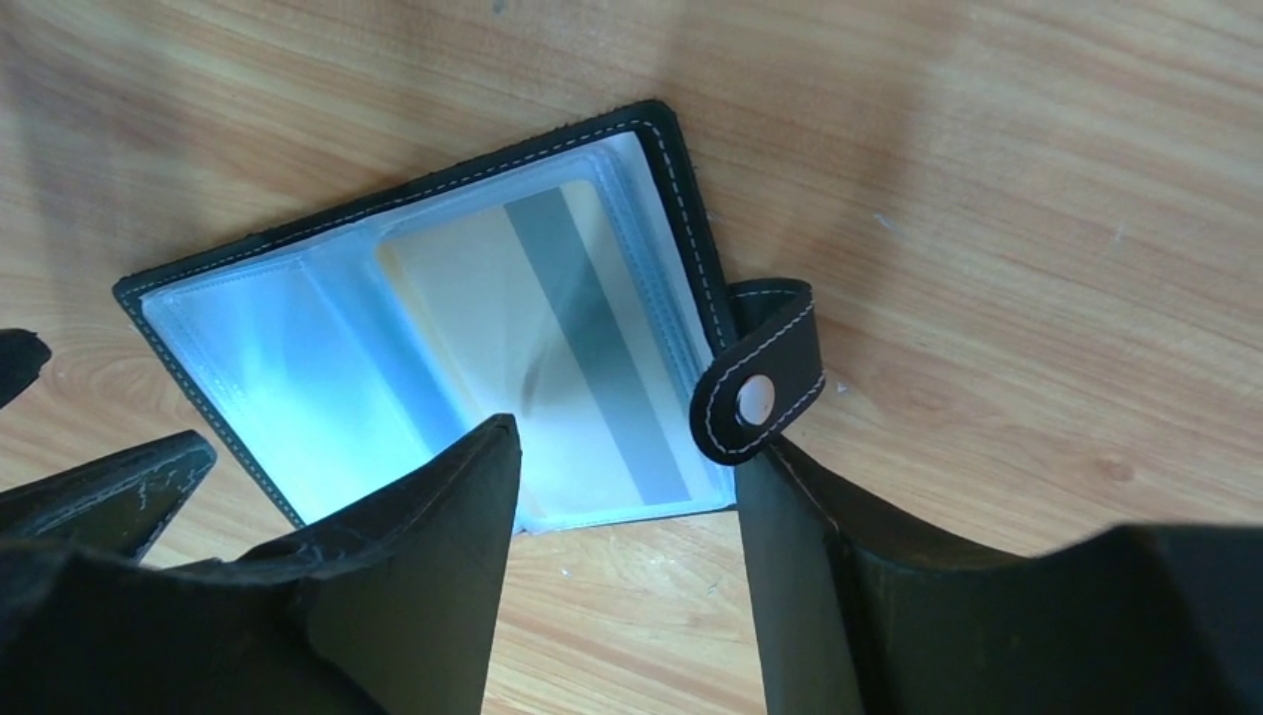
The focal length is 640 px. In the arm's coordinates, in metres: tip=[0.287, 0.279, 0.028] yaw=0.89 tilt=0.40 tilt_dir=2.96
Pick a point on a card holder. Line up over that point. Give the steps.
Card holder: at (502, 289)
Spot straight below the gripper: (606, 414)
Gap right in the picture ≈ -0.024 m
Gap up in the picture ≈ 0.031 m
Picture right, in the arm's axes = (cos(yaw), sin(yaw)) = (cos(0.89), sin(0.89)) = (0.629, 0.777)
Picture up, in the arm's axes = (-sin(yaw), cos(yaw)) = (-0.777, 0.629)
Move = gap right × picture right + gap up × picture up = -0.024 × (0.629, 0.777) + 0.031 × (-0.777, 0.629) = (-0.039, 0.001) m
New position = tip + move = (0.287, 0.279) + (-0.039, 0.001) = (0.248, 0.280) m
Length of the move = √((-0.039)² + 0.001²) = 0.039 m
Already lined up (within 0.02 m)? 0.039 ≥ 0.02, so no
